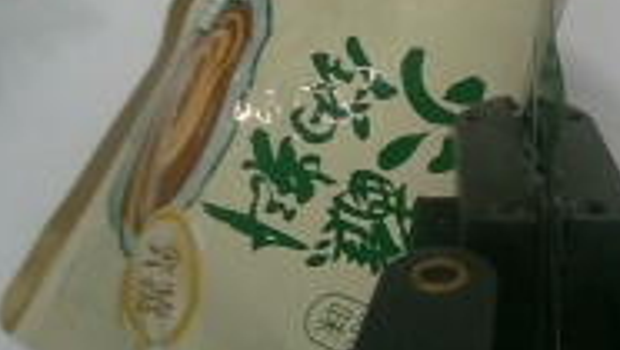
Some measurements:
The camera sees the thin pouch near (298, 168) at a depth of 6.6in.
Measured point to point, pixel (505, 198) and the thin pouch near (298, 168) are 3.5in apart.
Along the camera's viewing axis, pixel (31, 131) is 8.9in out.
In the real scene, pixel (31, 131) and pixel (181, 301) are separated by 3.3in, point to point.
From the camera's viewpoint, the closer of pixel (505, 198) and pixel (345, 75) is pixel (505, 198).
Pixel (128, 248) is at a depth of 7.3in.
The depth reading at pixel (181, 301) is 6.8in.
